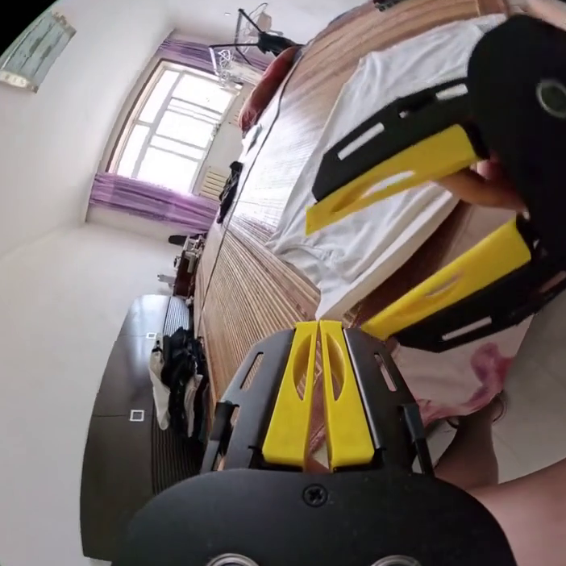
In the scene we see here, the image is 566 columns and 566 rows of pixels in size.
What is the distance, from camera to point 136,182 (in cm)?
368.1

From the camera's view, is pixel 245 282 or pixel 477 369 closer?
pixel 477 369

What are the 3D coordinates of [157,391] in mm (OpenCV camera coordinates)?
(-641, 503, 964)

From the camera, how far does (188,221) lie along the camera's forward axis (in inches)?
168.93

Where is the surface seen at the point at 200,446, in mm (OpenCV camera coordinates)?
(-506, 893, 1043)

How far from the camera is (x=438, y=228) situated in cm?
22.9

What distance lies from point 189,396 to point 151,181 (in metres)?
4.52

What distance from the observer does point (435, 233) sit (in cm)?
23.0

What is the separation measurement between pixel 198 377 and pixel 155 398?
336 millimetres

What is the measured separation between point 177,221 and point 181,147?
147.8cm

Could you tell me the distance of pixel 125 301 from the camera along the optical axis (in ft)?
7.63

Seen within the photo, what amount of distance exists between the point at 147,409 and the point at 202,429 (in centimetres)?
44.1

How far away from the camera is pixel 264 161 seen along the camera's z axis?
1034 millimetres

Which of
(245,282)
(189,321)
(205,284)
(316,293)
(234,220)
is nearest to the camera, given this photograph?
(316,293)

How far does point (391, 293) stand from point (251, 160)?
1.40 m

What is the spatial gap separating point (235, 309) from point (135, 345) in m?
1.44

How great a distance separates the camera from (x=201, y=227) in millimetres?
4415

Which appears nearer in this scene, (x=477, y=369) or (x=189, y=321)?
(x=477, y=369)

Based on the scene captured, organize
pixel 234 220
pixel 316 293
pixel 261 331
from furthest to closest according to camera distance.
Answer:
pixel 234 220, pixel 261 331, pixel 316 293

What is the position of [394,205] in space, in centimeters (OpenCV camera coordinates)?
(14.8, -11.2, 28.3)

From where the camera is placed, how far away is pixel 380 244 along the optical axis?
0.28 meters

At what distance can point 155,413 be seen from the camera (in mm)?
1156

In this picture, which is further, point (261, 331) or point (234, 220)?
point (234, 220)
